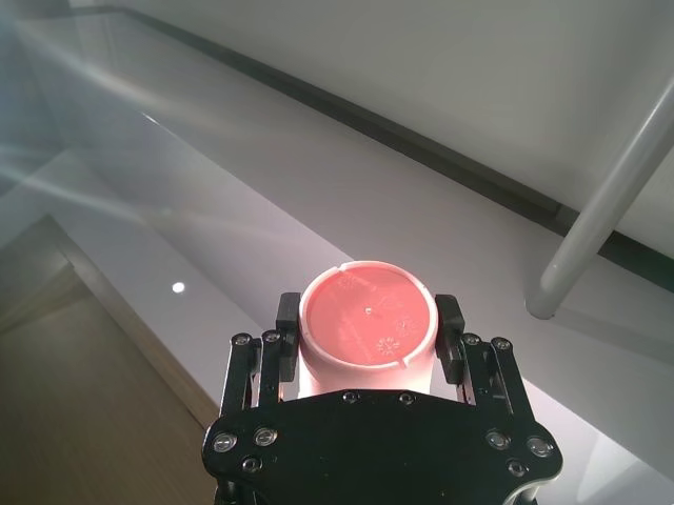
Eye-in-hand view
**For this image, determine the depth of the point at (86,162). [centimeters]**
174.8 cm

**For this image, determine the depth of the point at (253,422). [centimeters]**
10.8 cm

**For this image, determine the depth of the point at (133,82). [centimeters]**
123.5 cm

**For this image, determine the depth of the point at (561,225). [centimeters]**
86.3 cm

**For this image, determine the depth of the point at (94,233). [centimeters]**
154.9 cm

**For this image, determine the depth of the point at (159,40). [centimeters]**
151.0 cm

